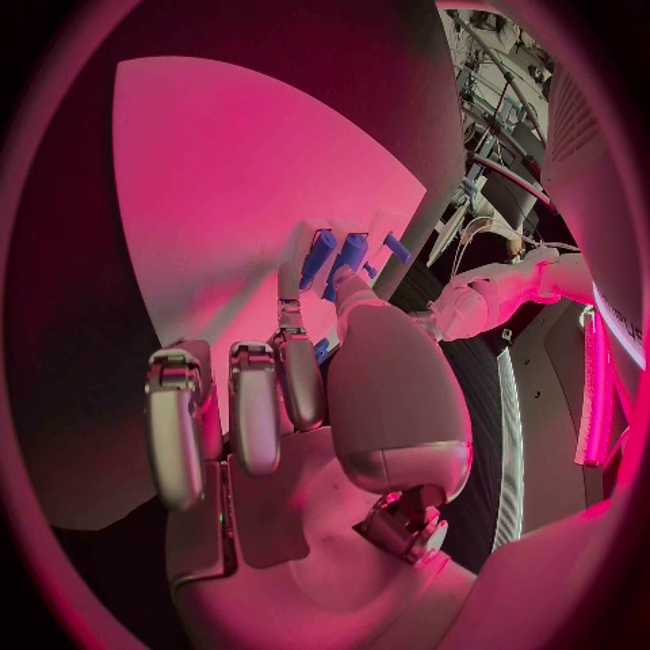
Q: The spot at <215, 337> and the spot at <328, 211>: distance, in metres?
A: 0.126 m.
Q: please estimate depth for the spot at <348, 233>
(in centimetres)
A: 14.7 cm.
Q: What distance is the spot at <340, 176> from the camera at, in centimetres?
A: 12.4 cm.
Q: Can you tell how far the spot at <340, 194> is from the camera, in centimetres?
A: 13.7 cm.
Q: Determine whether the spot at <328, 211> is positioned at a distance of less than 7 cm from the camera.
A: No.
